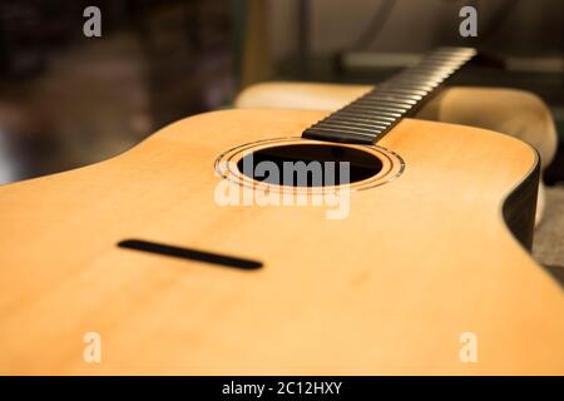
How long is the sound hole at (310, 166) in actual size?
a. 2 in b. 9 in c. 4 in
c.
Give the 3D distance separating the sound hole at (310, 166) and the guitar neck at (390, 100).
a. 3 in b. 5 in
b.
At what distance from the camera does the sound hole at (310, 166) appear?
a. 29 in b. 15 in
a.
